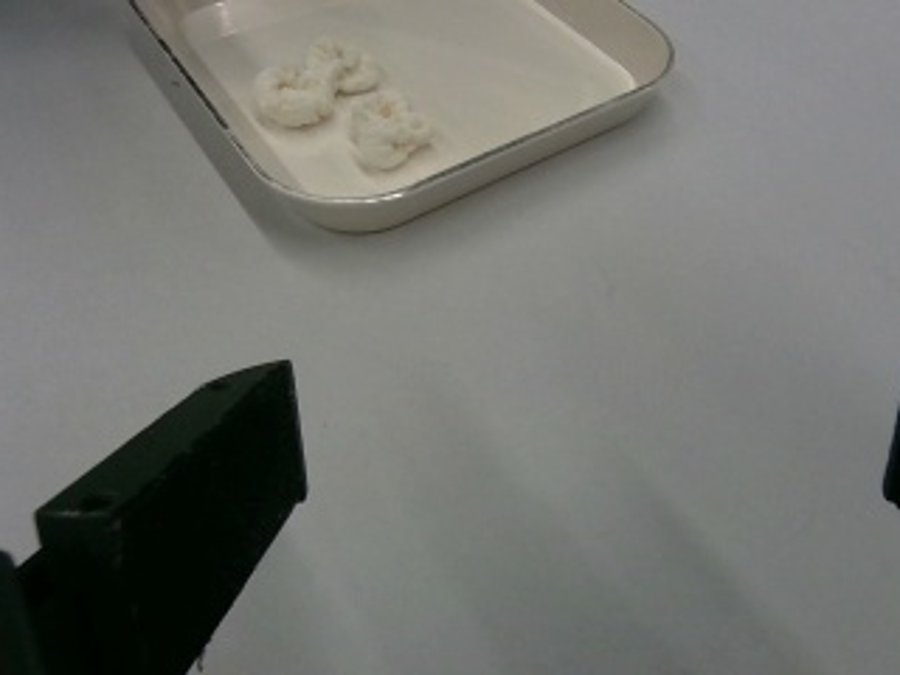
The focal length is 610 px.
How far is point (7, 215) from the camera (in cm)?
16.6
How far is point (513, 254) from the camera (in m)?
0.177
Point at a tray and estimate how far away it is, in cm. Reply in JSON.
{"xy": [527, 74], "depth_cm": 22.4}
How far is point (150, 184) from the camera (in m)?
0.178
